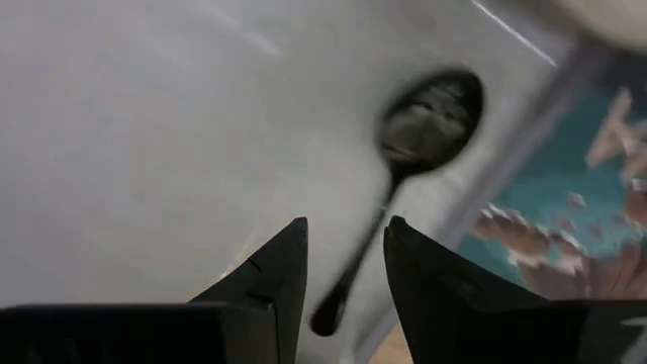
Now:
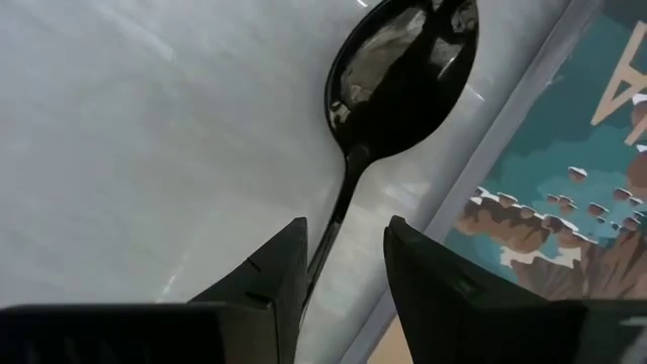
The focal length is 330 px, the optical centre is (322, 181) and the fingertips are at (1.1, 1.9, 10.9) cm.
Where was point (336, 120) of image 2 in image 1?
[384, 146]
